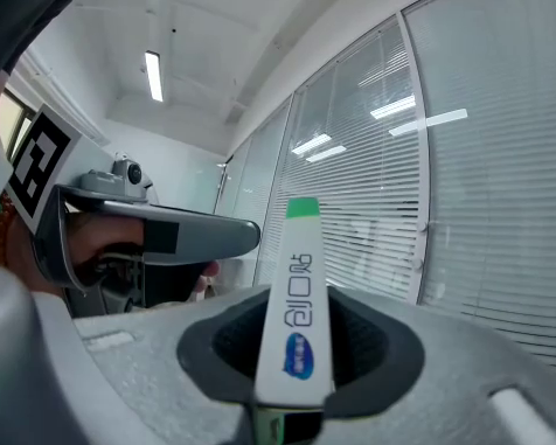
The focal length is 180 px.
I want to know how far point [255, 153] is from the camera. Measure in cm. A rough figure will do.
197 cm
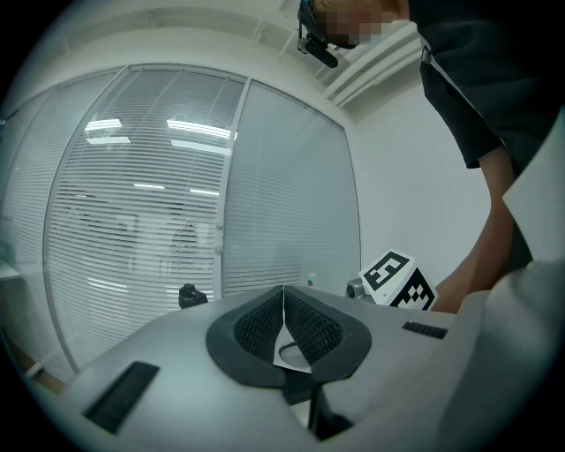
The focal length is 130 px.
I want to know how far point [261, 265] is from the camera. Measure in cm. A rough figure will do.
64 cm
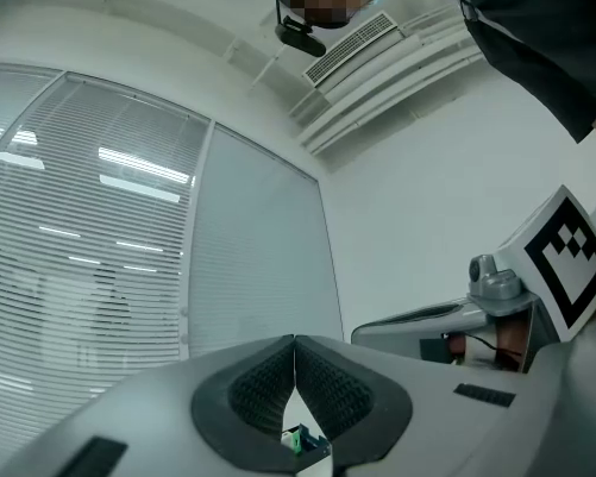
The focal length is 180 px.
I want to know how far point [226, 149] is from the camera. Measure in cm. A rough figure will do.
105 cm
